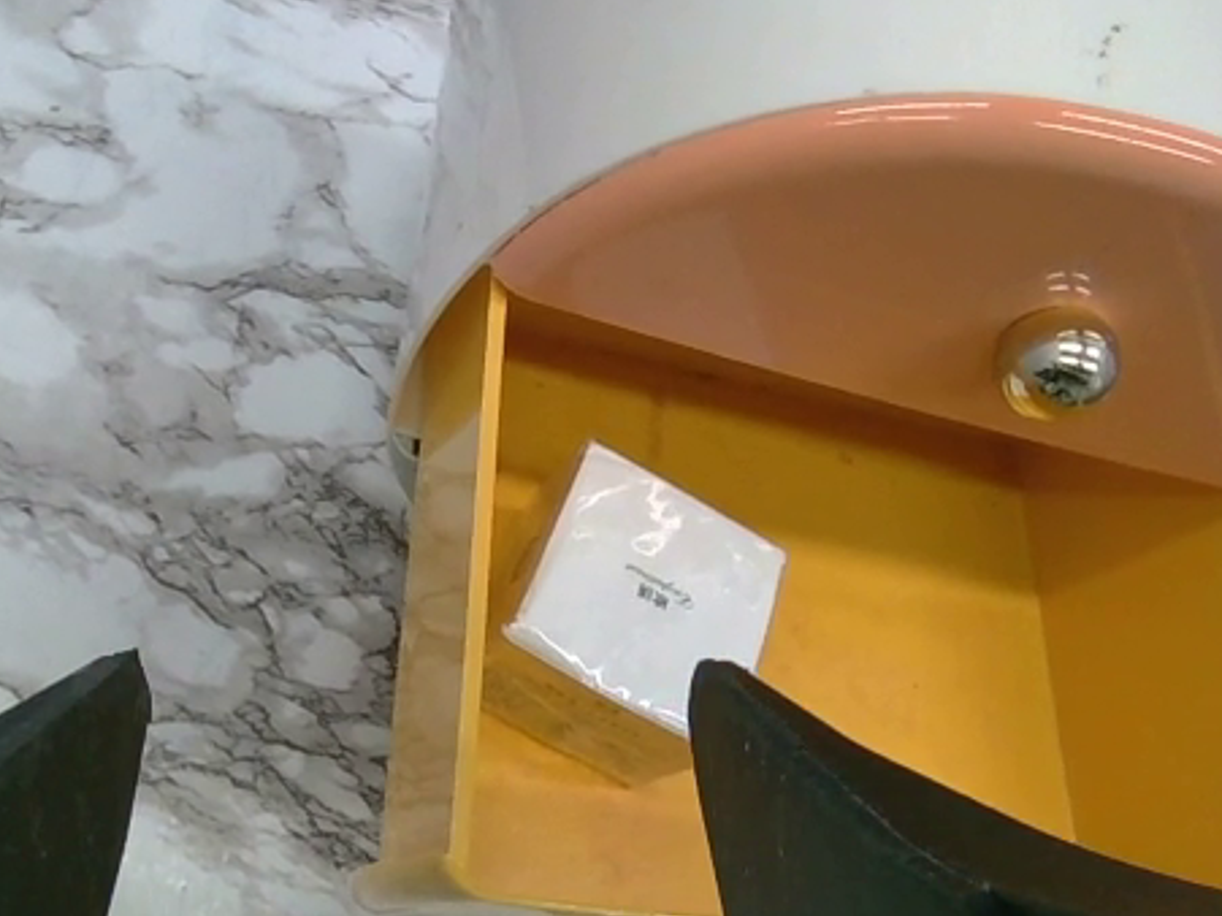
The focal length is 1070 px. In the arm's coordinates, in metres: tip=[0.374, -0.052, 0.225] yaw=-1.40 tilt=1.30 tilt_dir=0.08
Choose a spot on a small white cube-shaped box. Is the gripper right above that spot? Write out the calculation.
Small white cube-shaped box: at (651, 584)
Where the gripper would land: (233, 862)
Offset right in the image ≈ 0.072 m
Offset up in the image ≈ 0.046 m
Image right, in the arm's axes = (cos(yaw), sin(yaw)) = (cos(-1.40), sin(-1.40)) = (0.170, -0.985)
Image up, in the arm's axes = (-sin(yaw), cos(yaw)) = (0.985, 0.170)
Move = offset right × image right + offset up × image up = 0.072 × (0.170, -0.985) + 0.046 × (0.985, 0.170) = (0.058, -0.063) m
Target = tip + move = (0.374, -0.052) + (0.058, -0.063) = (0.432, -0.115) m
Length of the move = √(0.058² + (-0.063)²) = 0.086 m
Lined up (within 0.02 m)? 0.086 ≥ 0.02, so no
